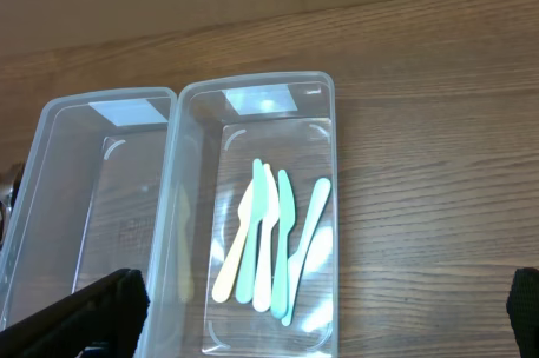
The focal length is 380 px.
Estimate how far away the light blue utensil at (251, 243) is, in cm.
45.8
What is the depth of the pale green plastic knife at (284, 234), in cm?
44.2
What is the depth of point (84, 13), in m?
0.576
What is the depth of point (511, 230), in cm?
42.6
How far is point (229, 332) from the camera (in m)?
0.440
